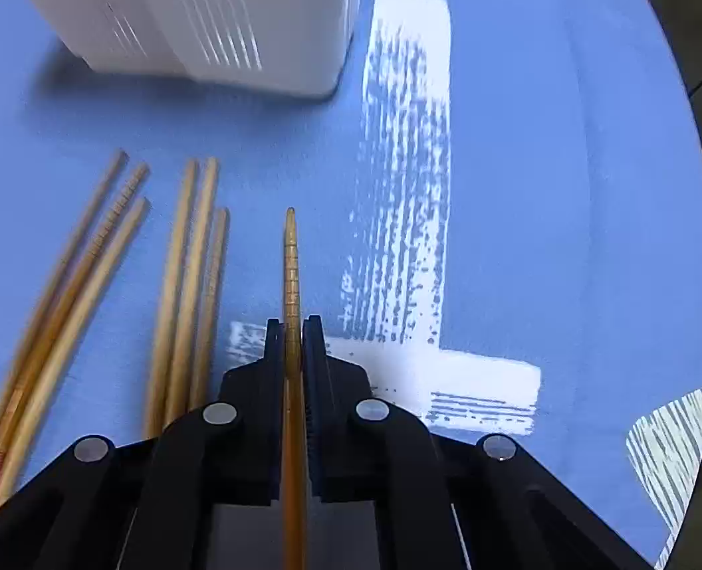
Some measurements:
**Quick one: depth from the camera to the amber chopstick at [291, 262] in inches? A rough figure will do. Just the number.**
6

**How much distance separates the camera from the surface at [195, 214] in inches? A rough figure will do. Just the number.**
6

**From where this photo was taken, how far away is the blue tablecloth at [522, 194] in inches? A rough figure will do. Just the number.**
6

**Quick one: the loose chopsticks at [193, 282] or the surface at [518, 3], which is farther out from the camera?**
surface at [518, 3]

